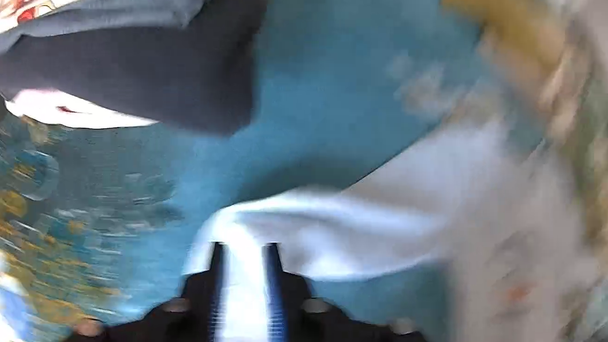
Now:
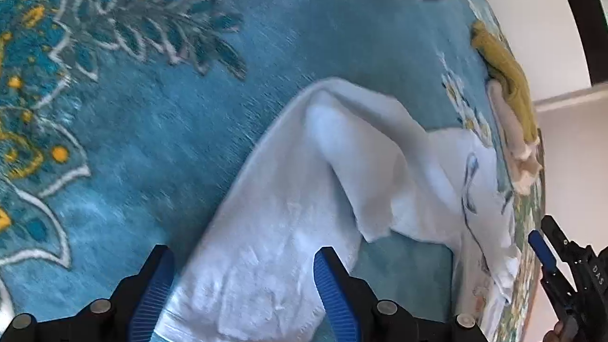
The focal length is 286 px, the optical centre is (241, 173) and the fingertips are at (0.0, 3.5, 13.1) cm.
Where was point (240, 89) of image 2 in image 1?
[186, 229]
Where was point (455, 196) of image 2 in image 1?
[423, 217]
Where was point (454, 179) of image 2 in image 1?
[419, 200]
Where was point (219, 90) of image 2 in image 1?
[174, 235]
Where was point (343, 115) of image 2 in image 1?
[246, 226]
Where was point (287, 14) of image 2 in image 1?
[206, 158]
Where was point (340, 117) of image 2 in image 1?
[243, 228]
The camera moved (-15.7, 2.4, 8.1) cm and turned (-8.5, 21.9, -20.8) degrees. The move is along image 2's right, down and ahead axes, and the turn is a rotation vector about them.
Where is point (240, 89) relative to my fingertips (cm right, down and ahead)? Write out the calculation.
Match in image 1: (186, 229)
Lens distortion: small
Corrected for the turn = (186, 229) rotated by (8.5, -21.9, 20.8) degrees = (49, 143)
Shift in x = 49 − 240 = -191 px
Pixels from centre = 49 − 241 = -192 px
Depth = (focal length × move right − pixels from centre × move ahead) ÷ shift = (286 × (-15.7) − (-192) × 8.1) ÷ (-191) = (-4490.2 − (-1555.2)) ÷ (-191) = -2935 ÷ (-191) = 15.4 cm
Right of the camera = (x − centre x) × depth ÷ focal length = (240 − 241) × 15.4 ÷ 286 = -0.1 cm
Down from the camera = (y − centre y) × depth ÷ focal length = (89 − 173) × 15.4 ÷ 286 = -4.5 cm
Offset = (right, down, depth) − fingertips = (-0.1, -4.5, 15.4) − (0.0, 3.5, 13.1) = (-0.1, -8.0, 2.3) cm
Would closing now pinch that exact spot? no
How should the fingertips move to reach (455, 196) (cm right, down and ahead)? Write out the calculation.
Match in image 1: (423, 217)
Lens distortion: too large to triangulate
Depth by eye ≈ 22.7 cm
Right of the camera ≈ 21.5 cm
Down from the camera ≈ 2.3 cm
Offset = (right, down, depth) − fingertips = (21.5, 2.3, 22.7) − (0.0, 3.5, 13.1) = (21.5, -1.2, 9.6) cm
Would closing now pinch that exact spot? no
